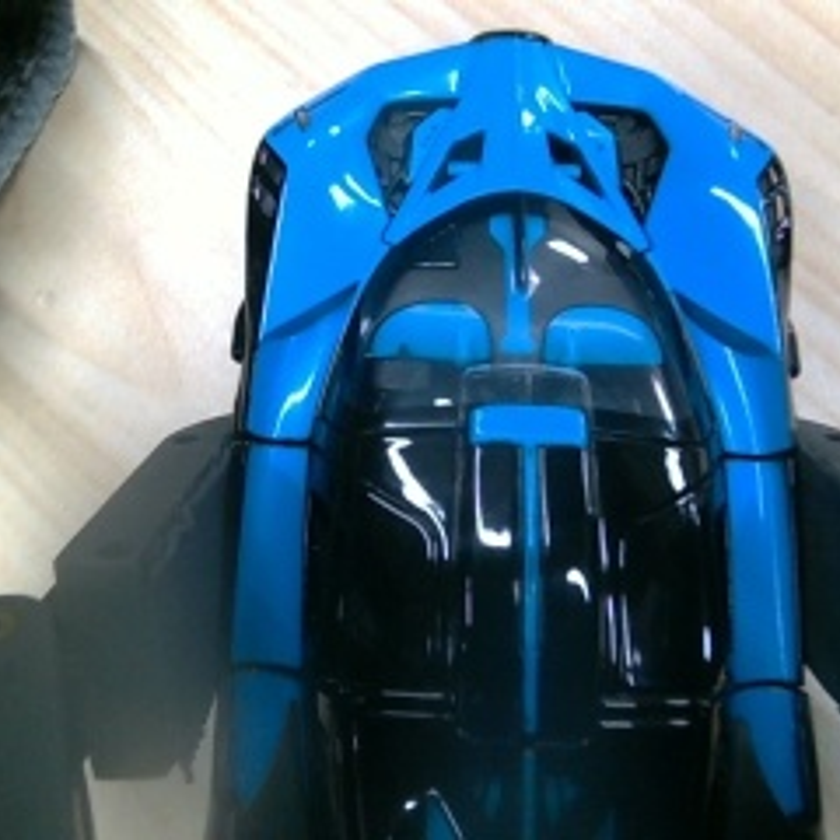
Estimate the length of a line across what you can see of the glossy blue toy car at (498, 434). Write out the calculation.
Actual size ≈ 5.5 cm
Opposite edges: (239, 434), (792, 434)
Size in pixels = 792 - 239 = 553 px
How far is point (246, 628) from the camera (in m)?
0.072
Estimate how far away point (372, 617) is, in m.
0.070
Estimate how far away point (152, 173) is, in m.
0.130
